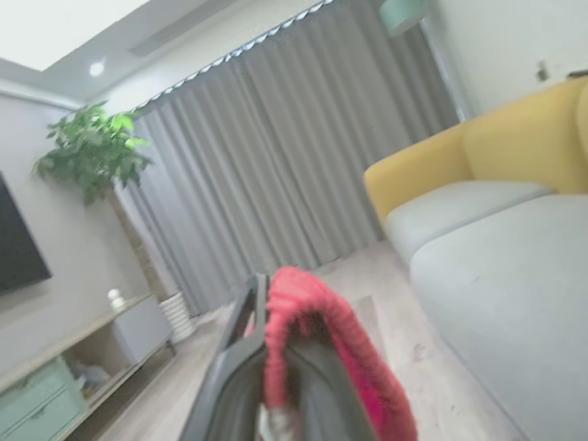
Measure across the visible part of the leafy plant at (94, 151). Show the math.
Physical span ≈ 73.3 cm
Opposite edges: (41, 176), (133, 134)
Apparent span = √((133 - 41)² + (176 - 134)²) = 101 px
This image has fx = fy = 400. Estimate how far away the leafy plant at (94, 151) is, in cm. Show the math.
Distance from the camera = focal length × physical span / apparent span = 400 × 73.3 / 101 = 290.3 cm
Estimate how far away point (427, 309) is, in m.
1.298
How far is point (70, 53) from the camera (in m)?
2.866
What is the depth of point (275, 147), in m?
3.530
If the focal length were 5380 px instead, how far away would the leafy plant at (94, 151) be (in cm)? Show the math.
Distance from the camera = focal length × physical span / apparent span = 5380 × 73.3 / 101 = 3904.5 cm
